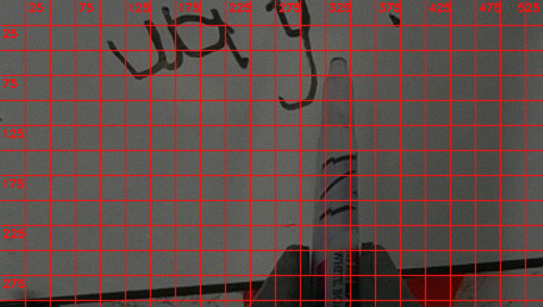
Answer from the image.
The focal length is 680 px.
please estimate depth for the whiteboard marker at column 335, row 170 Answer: Approx. 15.2 centimetres
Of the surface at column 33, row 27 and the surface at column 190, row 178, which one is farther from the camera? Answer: The surface at column 190, row 178
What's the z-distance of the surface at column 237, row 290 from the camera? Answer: Approx. 37.0 centimetres
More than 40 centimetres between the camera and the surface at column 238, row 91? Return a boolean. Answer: False
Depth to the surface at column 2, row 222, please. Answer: Approx. 33.2 centimetres
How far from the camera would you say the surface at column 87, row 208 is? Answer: Approx. 31.9 centimetres
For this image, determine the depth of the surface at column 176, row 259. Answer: Approx. 34.7 centimetres
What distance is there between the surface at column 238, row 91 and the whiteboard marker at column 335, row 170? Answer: Approx. 11.0 centimetres
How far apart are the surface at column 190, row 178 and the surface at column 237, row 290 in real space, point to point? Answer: Approx. 9.9 centimetres
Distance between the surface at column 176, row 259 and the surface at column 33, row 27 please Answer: Approx. 14.8 centimetres
